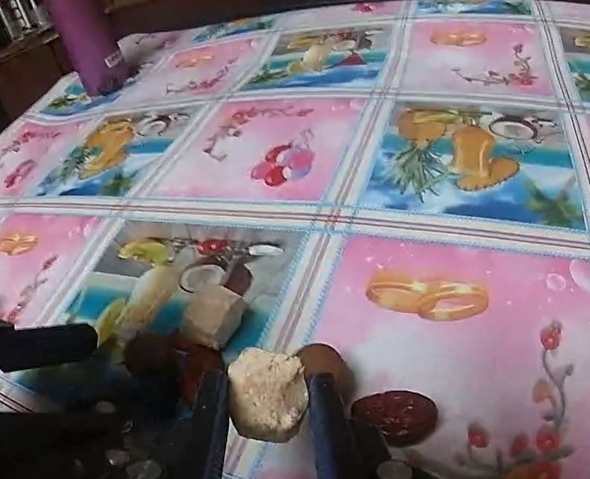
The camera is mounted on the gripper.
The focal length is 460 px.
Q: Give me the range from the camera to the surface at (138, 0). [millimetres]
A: The surface at (138, 0) lies at roughly 1229 mm from the camera.
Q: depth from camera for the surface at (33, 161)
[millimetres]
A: Looking through the camera, the surface at (33, 161) is about 409 mm away.
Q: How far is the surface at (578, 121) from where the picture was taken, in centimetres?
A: Seen from the camera, the surface at (578, 121) lies at a depth of 27 cm.
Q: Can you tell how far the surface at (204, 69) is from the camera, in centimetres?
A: The surface at (204, 69) appears at a camera distance of 47 cm.
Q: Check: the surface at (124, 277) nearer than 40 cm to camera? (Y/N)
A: Y
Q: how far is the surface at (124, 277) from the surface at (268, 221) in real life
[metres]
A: The distance of the surface at (268, 221) from the surface at (124, 277) is about 0.09 m.
